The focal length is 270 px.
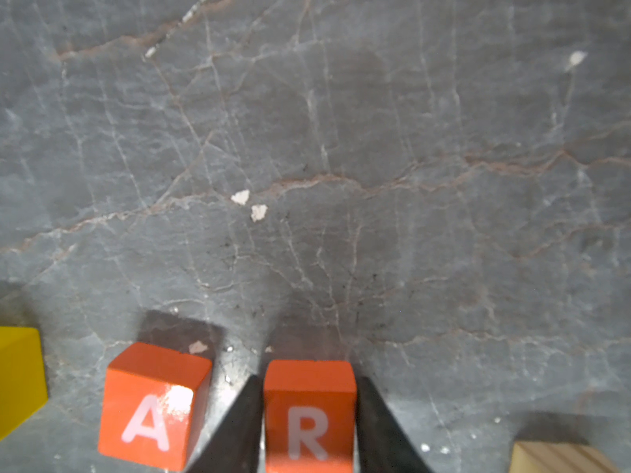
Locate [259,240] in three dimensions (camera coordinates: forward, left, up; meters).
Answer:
(0.090, 0.019, -0.001)

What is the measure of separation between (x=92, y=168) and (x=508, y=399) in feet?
0.54

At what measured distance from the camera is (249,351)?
96mm

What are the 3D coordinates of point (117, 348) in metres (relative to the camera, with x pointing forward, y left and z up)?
(0.096, 0.073, -0.038)

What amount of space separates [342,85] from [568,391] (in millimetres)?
129

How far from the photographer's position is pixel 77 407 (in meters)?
0.10

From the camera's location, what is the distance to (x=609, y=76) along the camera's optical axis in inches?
3.22

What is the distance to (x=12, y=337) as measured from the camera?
0.09 m

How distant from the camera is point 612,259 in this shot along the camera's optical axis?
0.09 m

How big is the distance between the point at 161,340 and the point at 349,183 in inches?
3.35

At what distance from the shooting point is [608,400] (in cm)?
9.8

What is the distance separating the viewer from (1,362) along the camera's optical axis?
0.274ft

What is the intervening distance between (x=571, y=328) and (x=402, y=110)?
0.09 metres

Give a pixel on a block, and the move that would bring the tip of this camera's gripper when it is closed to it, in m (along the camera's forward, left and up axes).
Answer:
[153, 403], offset (-0.011, 0.051, 0.001)

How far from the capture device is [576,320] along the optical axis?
0.09 metres
